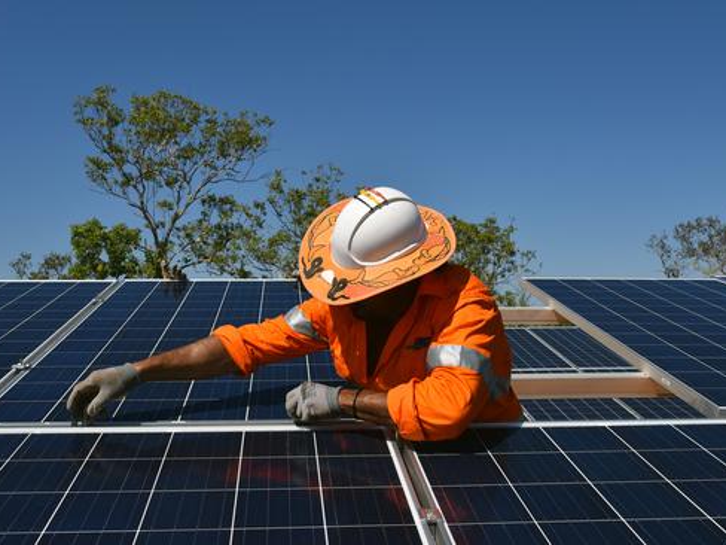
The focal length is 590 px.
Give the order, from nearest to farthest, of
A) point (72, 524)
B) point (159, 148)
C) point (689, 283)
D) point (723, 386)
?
point (72, 524) < point (723, 386) < point (689, 283) < point (159, 148)

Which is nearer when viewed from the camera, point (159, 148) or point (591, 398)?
point (591, 398)

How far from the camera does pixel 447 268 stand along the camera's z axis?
394 centimetres

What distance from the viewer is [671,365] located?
5985 mm

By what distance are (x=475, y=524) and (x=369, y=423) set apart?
112cm

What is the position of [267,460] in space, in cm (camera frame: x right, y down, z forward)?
(-58, 114, 353)

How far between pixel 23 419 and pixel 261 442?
176cm

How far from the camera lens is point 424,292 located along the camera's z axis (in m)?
3.78

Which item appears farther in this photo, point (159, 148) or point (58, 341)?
point (159, 148)

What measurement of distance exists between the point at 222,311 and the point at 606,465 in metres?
4.69

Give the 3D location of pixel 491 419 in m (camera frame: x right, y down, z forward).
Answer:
(0.88, 1.01, 4.04)

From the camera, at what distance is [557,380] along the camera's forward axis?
6.29 m

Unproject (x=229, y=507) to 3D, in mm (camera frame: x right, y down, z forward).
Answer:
(-708, 1244, 3088)

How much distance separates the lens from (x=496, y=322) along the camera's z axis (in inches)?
144

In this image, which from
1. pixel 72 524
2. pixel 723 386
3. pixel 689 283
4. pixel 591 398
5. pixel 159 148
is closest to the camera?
pixel 72 524

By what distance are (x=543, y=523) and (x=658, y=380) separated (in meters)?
3.54

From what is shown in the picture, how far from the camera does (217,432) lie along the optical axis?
386cm

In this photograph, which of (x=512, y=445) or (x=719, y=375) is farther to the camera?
(x=719, y=375)

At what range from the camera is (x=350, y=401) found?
375cm

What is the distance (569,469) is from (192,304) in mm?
5056

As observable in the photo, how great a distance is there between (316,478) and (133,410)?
1603 millimetres

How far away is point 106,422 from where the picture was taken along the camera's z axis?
3971mm

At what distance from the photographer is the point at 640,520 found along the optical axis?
3075mm
